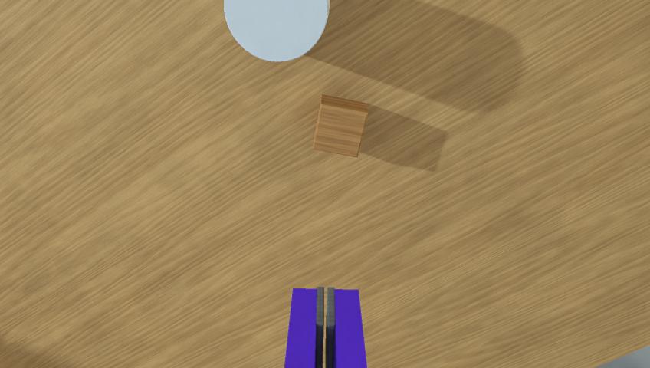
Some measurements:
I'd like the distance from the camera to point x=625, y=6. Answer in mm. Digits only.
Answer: 277
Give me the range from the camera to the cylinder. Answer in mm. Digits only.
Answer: 226
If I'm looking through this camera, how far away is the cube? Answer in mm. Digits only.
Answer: 281
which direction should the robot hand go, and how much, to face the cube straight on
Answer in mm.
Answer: 9 to the right / 15 up
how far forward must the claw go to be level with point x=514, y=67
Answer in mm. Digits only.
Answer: 188
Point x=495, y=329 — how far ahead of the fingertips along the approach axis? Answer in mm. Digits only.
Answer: 187
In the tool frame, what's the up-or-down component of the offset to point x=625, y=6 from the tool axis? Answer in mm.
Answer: 84 up
